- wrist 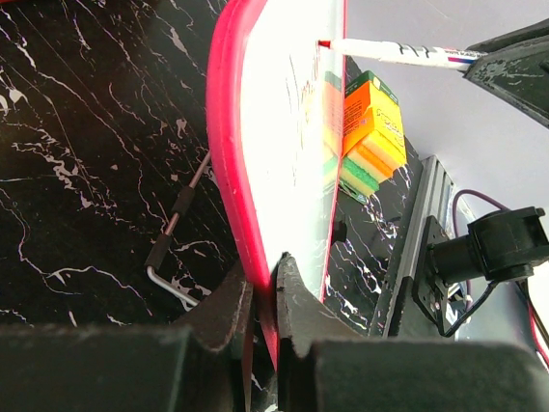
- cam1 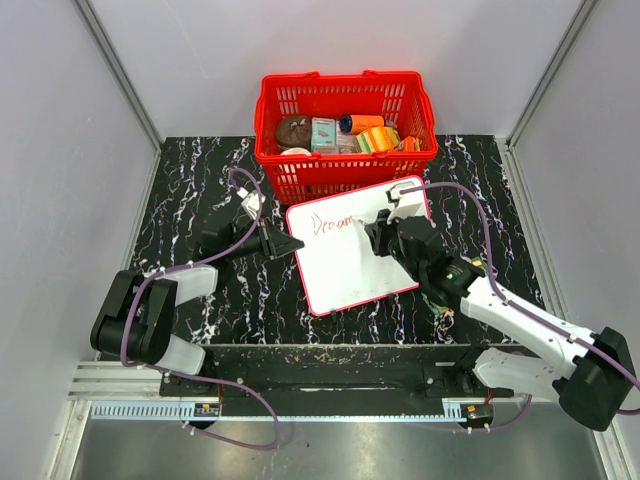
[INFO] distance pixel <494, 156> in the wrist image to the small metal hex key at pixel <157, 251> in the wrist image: 0.737 m
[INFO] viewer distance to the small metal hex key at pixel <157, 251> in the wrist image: 0.266 m
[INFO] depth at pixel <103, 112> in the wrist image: 0.281 m
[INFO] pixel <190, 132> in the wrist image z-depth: 0.336 m
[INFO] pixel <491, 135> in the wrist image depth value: 0.739 m
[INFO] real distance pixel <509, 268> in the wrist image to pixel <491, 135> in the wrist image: 0.364 m
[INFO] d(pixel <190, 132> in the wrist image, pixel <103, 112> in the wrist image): 0.077 m
